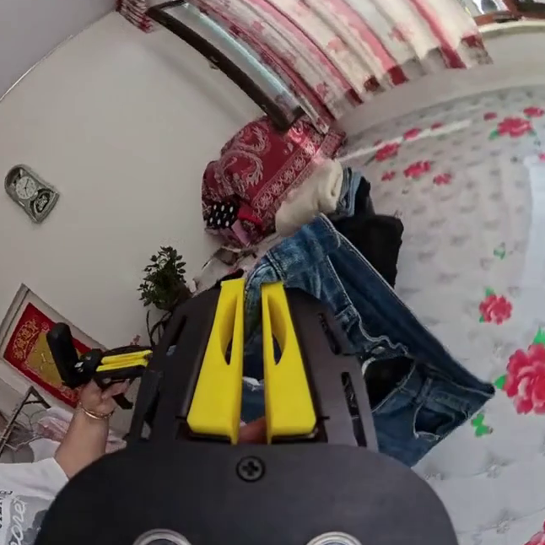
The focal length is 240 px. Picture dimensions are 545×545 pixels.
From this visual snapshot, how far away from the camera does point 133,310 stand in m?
1.76

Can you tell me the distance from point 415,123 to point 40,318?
3.30 m

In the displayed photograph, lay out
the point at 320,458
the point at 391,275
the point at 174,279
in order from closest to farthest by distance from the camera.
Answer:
the point at 320,458 < the point at 391,275 < the point at 174,279

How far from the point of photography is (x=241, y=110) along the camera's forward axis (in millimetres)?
1899

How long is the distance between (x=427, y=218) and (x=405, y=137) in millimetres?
832

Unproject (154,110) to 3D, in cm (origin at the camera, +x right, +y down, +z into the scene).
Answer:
(-94.0, -138.7, 158.3)

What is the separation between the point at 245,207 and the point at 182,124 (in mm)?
994

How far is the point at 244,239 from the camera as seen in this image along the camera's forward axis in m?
1.68

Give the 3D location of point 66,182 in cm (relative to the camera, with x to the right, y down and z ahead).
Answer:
(-160.3, -75.6, 135.2)

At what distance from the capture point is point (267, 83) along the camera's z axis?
5.162 ft

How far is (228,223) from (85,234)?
1.17 m

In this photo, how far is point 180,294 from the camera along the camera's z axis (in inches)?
56.85

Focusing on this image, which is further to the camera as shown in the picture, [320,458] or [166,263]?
[166,263]

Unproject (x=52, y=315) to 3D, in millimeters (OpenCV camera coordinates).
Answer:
(-1931, 360, 1492)

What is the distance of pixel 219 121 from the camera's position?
6.073 feet

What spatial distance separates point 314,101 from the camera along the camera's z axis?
5.170 ft

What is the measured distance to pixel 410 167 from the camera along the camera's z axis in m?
1.03

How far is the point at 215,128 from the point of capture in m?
1.85

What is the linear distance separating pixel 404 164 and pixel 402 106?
636 mm

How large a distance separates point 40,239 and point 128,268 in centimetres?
82.8

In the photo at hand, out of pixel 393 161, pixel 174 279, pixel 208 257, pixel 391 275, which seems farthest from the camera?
pixel 208 257

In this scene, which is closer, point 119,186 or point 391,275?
point 391,275

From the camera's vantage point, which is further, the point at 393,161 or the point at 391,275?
the point at 393,161
